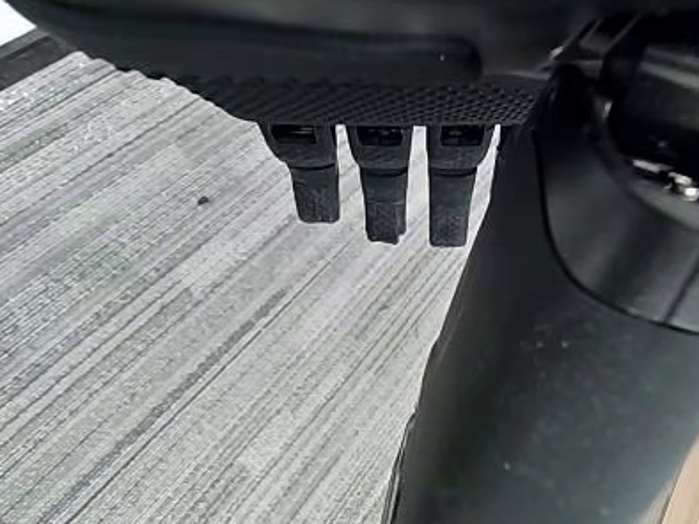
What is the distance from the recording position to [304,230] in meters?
0.720

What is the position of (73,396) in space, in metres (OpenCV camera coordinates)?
(-0.265, 0.129, 0.591)

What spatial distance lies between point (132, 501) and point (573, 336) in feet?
2.098

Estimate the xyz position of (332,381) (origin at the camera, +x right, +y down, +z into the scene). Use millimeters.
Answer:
(-19, 149, 716)

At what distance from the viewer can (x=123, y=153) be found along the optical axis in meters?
0.632

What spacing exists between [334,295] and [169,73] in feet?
2.185

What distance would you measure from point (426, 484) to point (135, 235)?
59.9cm

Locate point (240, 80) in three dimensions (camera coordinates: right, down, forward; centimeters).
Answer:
(-1.6, -2.7, 8.2)

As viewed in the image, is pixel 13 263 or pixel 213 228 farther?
pixel 213 228

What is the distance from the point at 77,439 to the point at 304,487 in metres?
0.250

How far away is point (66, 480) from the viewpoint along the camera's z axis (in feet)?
1.915

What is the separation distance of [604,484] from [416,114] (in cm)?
6.2

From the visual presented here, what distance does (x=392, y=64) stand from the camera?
0.059 m

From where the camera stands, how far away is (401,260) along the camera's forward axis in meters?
0.789

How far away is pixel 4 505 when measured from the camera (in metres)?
0.561

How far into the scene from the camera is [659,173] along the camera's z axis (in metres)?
0.056

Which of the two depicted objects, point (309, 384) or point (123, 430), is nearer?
point (123, 430)

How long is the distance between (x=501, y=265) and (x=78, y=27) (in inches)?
2.09

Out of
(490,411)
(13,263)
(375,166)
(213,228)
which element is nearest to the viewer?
(490,411)

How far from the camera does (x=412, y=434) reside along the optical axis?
0.090m

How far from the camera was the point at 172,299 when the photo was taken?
640 millimetres

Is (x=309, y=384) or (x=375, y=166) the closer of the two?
(x=375, y=166)

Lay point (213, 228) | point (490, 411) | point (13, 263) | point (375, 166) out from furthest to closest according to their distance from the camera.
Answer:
point (213, 228) → point (13, 263) → point (375, 166) → point (490, 411)
